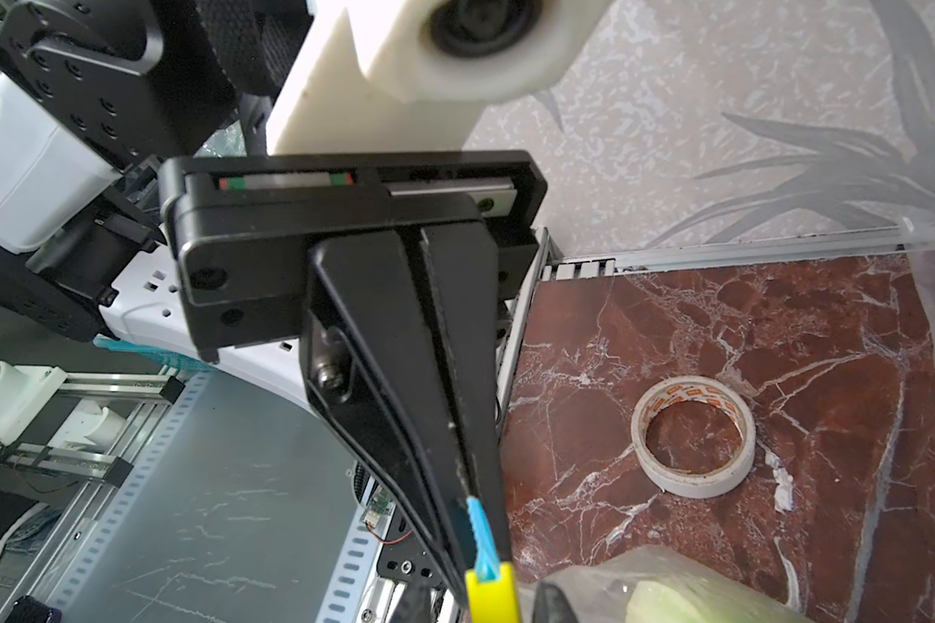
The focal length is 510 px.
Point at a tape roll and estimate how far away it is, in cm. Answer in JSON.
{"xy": [681, 390], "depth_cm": 44.3}
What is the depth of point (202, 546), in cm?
54.8
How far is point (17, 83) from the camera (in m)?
0.192
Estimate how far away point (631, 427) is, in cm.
45.6
